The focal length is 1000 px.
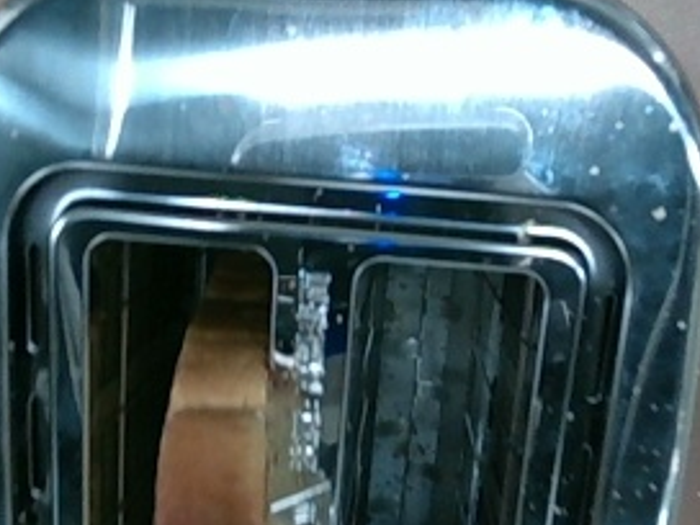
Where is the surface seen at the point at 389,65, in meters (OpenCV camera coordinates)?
(0.007, -0.034, 0.183)

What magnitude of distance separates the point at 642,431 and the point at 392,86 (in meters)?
0.082

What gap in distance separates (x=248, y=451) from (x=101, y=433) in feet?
0.166

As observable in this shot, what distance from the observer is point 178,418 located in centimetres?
16.9

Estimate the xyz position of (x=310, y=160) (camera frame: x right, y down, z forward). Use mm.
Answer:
(-7, -18, 185)

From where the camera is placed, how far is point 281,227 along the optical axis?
188 millimetres

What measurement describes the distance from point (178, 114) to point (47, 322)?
49mm

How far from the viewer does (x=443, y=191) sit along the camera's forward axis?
0.608ft

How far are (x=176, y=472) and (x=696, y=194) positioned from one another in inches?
4.19

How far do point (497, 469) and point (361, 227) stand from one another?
65 millimetres

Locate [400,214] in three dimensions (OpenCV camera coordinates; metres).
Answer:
(0.009, -0.008, 0.186)

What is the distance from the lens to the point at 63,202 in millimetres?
189

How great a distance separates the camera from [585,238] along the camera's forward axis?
187 mm

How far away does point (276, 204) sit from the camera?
187 millimetres

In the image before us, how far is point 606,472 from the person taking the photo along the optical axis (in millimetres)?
195

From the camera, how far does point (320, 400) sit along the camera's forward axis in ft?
0.641

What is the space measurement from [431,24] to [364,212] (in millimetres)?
35

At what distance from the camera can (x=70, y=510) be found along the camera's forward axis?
7.95 inches
